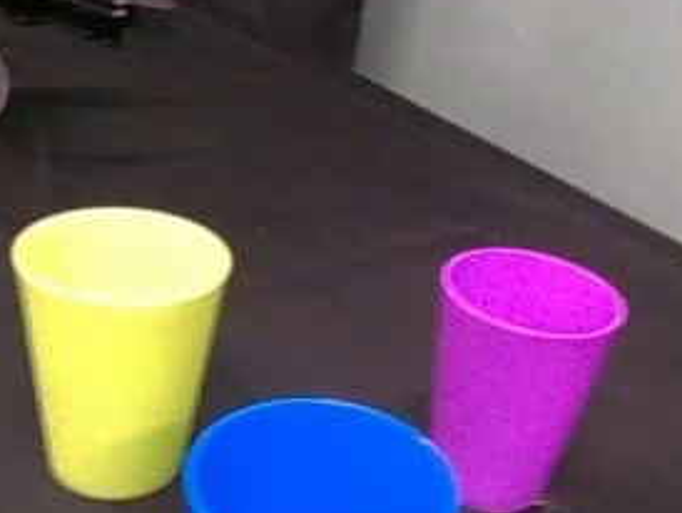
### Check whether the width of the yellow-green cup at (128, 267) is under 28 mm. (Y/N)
N

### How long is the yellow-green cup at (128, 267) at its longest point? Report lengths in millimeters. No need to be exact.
Looks like 95 mm.

